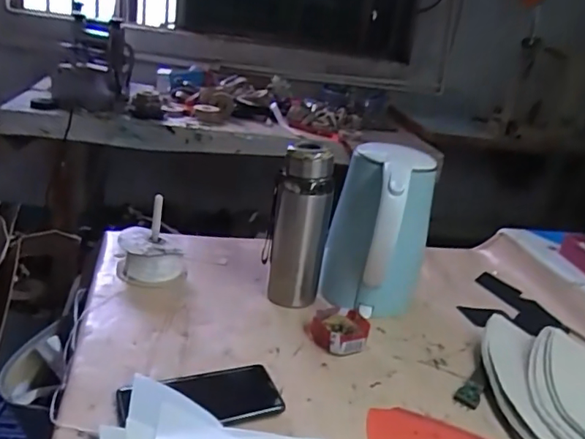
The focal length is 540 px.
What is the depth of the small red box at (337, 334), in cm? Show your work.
Opposite edges: (304, 326), (370, 326)
True size ≈ 8.5 cm
Size in the image = 370 − 304 = 66 px
Depth = focal length × true size / size in the image = 540 × 8.5 / 66 = 69.5 cm
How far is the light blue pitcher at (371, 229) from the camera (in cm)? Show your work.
Opposite edges: (406, 146), (363, 316)
True size ≈ 24.5 cm
Size in the image = √((406 − 363)² + (316 − 146)²) = 175 px
Depth = focal length × true size / size in the image = 540 × 24.5 / 175 = 75.6 cm
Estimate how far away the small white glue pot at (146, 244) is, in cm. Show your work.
Opposite edges: (158, 193), (158, 283)
True size ≈ 13.2 cm
Size in the image = 283 − 193 = 90 px
Depth = focal length × true size / size in the image = 540 × 13.2 / 90 = 79.2 cm
